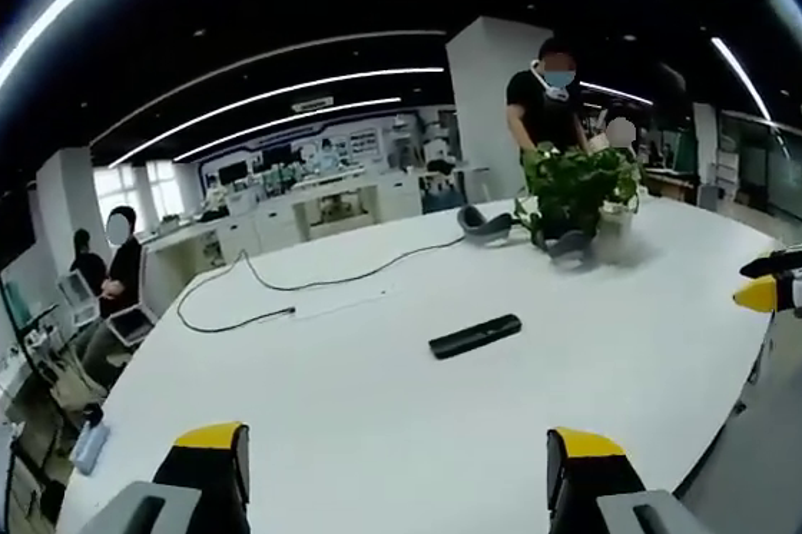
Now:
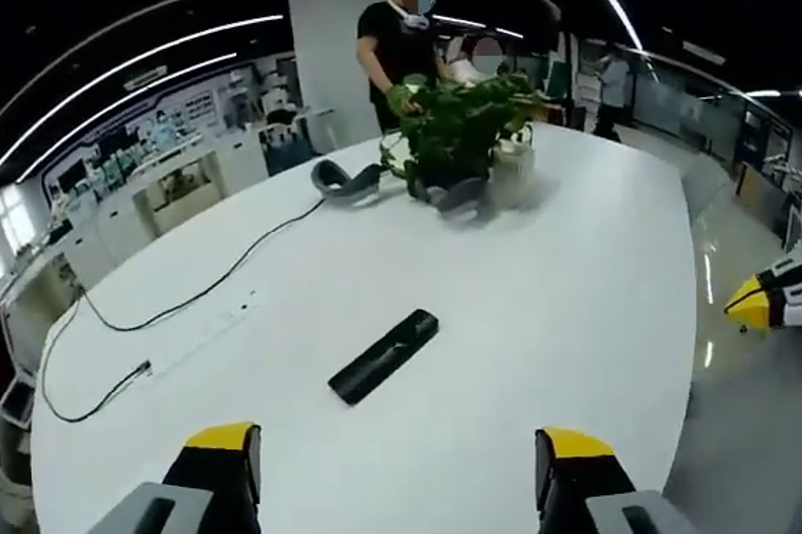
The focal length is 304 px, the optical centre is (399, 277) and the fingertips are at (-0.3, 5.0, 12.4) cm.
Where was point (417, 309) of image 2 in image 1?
[509, 314]
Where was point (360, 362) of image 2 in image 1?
[455, 336]
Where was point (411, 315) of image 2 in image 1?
[504, 317]
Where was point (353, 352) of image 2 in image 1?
[453, 331]
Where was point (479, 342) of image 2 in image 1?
[548, 345]
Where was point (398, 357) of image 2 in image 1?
[484, 339]
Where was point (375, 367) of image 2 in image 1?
[466, 341]
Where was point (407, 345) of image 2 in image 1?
[493, 334]
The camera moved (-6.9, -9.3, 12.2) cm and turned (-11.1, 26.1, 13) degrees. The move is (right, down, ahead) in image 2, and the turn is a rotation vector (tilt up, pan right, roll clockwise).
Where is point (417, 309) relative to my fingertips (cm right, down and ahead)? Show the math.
Match in image 1: (509, 314)
Lens distortion: small
Corrected for the turn = (509, 314) rotated by (11.1, -26.1, -13) degrees = (365, 245)
Shift in y = 245 − 309 = -64 px
Pixels from centre = 245 − 277 = -32 px
Depth = (focal length × move down − pixels from centre × move ahead) / shift = (304 × (-9.3) − (-32) × 12.2) / (-64) = (-2827.2 − (-390.4)) / (-64) = -2436.8 / (-64) = 38.1 cm
Right of the camera = (x − centre x) × depth / focal length = (417 − 399) × 38.1 / 304 = 2.3 cm
Down from the camera = (y − centre y) × depth / focal length = (309 − 277) × 38.1 / 304 = 4.0 cm
Offset = (right, down, depth) − fingertips = (2.3, 4.0, 38.1) − (-0.3, 5.0, 12.4) = (2.6, -1.0, 25.7) cm
Between the fingers? no
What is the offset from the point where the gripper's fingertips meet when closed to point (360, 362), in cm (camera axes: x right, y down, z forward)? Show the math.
Match in image 1: (455, 336)
Lens distortion: small
Corrected for the turn = (455, 336) rotated by (11.1, -26.1, -13) degrees = (320, 278)
Shift in y = 278 − 362 = -84 px
Pixels from centre = 278 − 277 = 1 px
Depth = (focal length × move down − pixels from centre × move ahead) / shift = (304 × (-9.3) − 1 × 12.2) / (-84) = (-2827.2 − 12.2) / (-84) = -2839.4 / (-84) = 33.8 cm
Right of the camera ≈ -4.5 cm
Down from the camera ≈ 9.8 cm
Offset = (right, down, depth) − fingertips = (-4.5, 9.8, 33.8) − (-0.3, 5.0, 12.4) = (-4.2, 4.8, 21.4) cm
Between the fingers? no
